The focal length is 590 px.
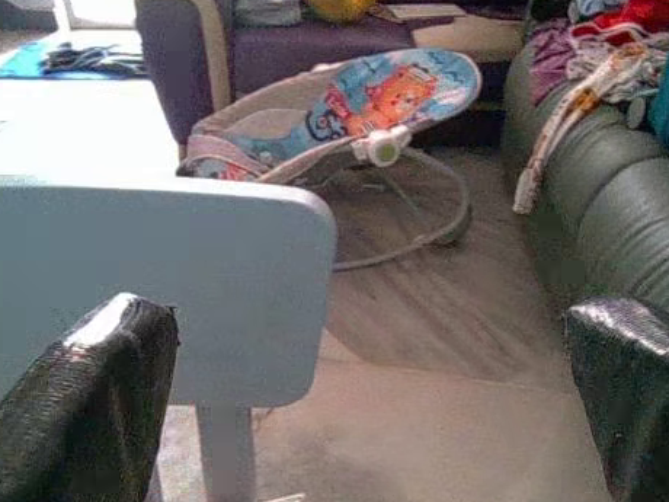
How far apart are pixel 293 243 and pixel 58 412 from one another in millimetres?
346

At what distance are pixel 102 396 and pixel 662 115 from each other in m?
1.022

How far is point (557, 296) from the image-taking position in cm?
111.6

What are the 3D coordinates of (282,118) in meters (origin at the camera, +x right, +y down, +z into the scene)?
(-0.124, -0.320, 1.456)

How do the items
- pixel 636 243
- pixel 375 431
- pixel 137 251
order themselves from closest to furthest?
pixel 137 251 → pixel 636 243 → pixel 375 431

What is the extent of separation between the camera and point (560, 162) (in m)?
1.051

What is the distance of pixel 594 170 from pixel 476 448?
0.496 meters

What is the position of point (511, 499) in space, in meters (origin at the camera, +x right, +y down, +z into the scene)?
(0.281, 0.395, 0.920)

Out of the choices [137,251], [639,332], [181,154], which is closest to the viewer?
[639,332]

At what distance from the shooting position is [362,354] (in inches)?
45.07

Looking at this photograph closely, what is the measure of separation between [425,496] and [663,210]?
0.551 m

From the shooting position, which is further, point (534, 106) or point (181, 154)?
point (181, 154)

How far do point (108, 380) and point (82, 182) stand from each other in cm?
36.4

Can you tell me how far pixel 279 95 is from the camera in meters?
1.453

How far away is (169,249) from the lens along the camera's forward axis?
1.362ft

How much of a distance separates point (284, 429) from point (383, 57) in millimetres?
932

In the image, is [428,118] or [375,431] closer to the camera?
[375,431]

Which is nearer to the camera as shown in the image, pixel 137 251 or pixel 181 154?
pixel 137 251

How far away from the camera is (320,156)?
1.200m

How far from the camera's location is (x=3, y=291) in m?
0.436

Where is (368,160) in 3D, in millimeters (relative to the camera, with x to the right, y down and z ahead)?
(71, -182, 1218)

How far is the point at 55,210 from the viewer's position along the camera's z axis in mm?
406

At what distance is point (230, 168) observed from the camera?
130.1 cm
